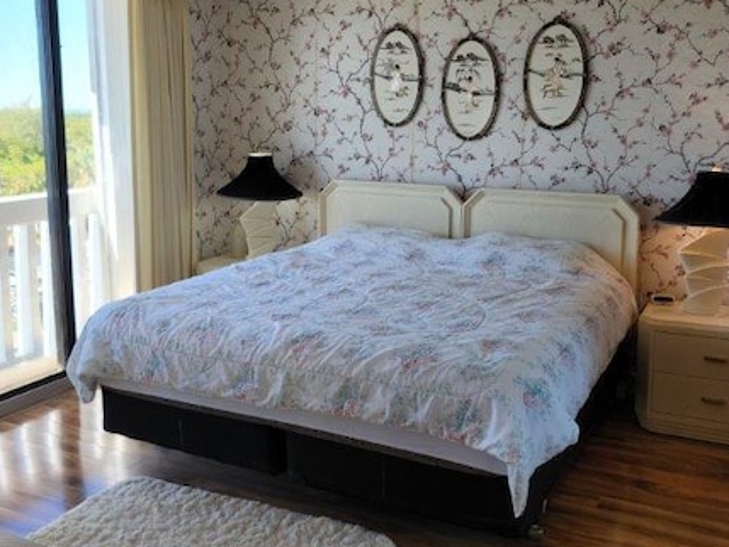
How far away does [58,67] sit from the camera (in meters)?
4.11

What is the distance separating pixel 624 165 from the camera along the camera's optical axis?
4291 millimetres

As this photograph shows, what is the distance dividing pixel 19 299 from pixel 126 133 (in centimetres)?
116

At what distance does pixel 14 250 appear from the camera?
4.33m

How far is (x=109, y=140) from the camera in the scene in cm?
467

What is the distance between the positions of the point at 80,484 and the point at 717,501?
8.38 ft

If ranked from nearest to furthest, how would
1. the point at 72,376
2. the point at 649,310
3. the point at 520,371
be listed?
1. the point at 520,371
2. the point at 72,376
3. the point at 649,310

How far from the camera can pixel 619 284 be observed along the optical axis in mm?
3990

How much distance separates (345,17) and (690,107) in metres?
2.09

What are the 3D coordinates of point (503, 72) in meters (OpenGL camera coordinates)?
(0.80, 1.15, -4.51)

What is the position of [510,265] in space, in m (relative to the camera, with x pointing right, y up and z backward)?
(0.75, 0.04, -4.07)

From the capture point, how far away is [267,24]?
509 cm

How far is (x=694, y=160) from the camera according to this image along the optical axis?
4127 millimetres

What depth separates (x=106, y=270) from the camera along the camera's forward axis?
4.91 meters

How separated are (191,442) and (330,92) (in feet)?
8.59

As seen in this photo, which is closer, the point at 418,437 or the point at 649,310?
the point at 418,437

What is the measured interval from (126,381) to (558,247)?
227cm

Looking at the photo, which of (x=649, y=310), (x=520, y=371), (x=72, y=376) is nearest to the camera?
(x=520, y=371)

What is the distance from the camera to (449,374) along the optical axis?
2658 millimetres

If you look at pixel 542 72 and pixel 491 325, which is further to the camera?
pixel 542 72

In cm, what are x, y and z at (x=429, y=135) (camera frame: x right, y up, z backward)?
(39, 84, -477)

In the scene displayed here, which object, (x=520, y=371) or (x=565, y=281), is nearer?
(x=520, y=371)

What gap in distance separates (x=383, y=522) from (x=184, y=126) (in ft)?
9.77
